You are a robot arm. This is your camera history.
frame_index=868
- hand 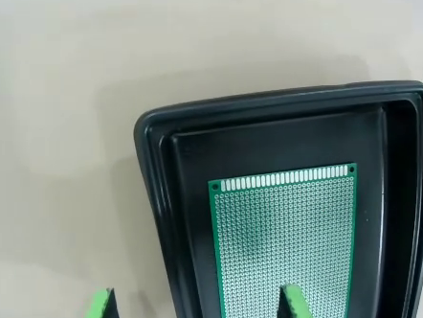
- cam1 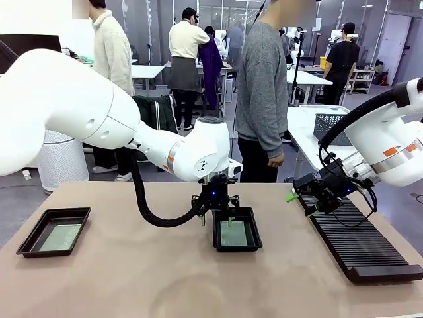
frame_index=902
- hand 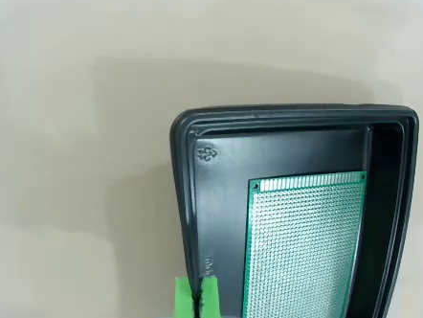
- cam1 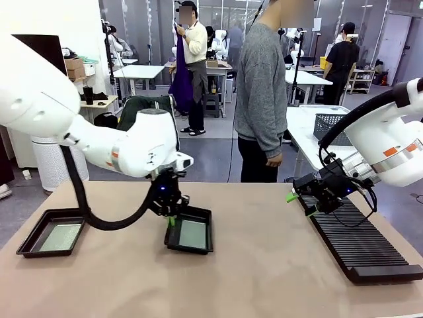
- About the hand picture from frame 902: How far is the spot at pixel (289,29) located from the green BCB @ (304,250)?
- 4.8 in
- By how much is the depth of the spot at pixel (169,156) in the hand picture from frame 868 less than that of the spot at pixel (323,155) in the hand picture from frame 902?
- 0.9 in
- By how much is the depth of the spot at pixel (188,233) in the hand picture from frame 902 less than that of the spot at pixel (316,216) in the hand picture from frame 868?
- 1.8 in
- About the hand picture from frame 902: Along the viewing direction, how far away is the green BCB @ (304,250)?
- 7.1 in
